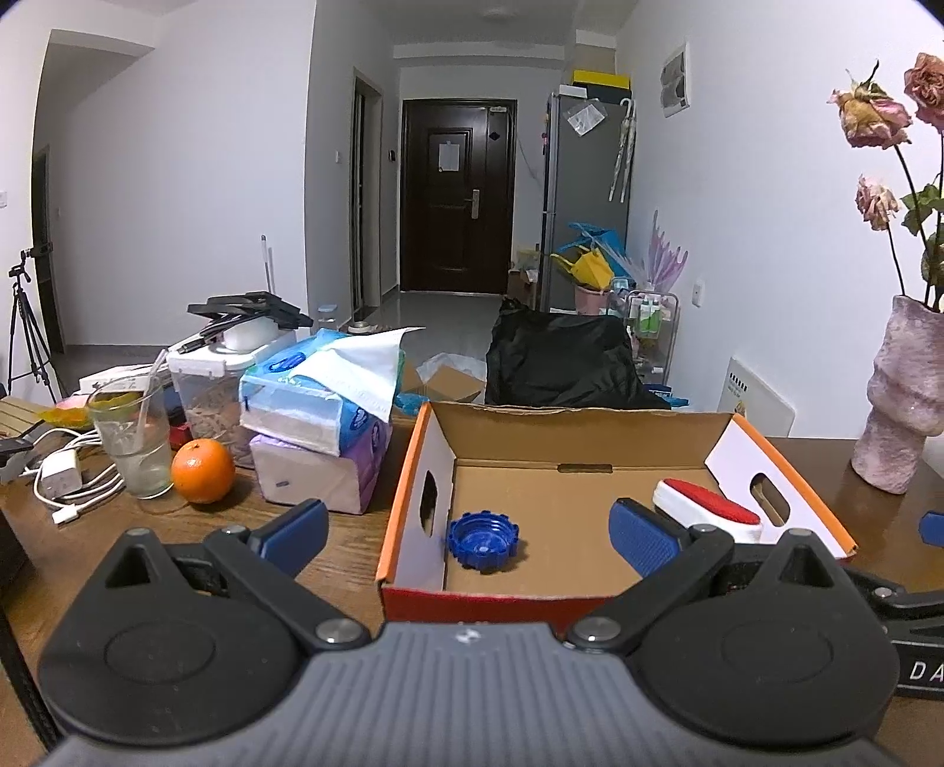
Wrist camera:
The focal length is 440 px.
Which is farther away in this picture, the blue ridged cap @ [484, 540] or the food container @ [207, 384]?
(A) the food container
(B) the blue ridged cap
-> A
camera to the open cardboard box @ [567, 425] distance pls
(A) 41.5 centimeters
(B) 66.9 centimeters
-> A
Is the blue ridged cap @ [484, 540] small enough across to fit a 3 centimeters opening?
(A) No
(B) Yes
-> A
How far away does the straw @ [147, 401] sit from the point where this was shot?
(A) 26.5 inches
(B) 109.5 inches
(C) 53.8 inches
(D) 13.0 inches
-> D
